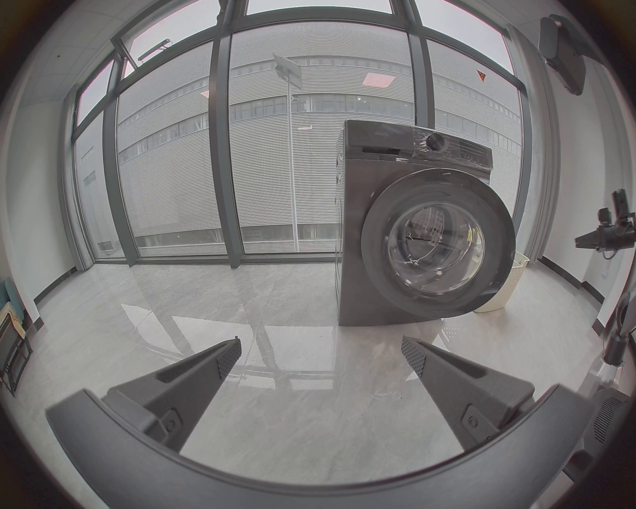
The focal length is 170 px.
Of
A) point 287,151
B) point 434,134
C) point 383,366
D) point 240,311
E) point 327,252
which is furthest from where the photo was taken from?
point 327,252

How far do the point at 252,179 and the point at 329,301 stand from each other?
1027mm

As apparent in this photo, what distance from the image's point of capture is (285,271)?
1.280 m

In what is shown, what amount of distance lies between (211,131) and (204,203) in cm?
58.3

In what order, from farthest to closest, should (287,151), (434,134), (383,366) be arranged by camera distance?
(287,151), (383,366), (434,134)

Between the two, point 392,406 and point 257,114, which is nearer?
point 392,406

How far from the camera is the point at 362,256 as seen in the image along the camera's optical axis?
0.577m

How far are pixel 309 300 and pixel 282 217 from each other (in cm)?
69.2

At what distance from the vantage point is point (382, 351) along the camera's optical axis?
64.5 centimetres

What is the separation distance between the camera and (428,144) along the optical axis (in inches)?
16.62

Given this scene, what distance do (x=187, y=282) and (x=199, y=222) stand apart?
0.530m

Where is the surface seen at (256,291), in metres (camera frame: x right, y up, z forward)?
(-0.388, -0.236, 1.057)

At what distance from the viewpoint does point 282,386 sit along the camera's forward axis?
52.5 cm

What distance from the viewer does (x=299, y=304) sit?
941 mm

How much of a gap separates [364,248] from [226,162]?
1167mm

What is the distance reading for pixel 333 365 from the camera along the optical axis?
1.977ft

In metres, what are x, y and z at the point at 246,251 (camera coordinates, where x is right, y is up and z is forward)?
(-0.622, 0.025, 1.447)

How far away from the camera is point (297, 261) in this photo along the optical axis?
1389mm

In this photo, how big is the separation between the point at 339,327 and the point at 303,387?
32.8cm

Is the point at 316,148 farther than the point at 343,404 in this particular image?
Yes

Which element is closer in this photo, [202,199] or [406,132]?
[406,132]

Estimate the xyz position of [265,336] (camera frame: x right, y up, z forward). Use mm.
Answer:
(-243, -382, 735)

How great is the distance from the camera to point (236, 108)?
954mm
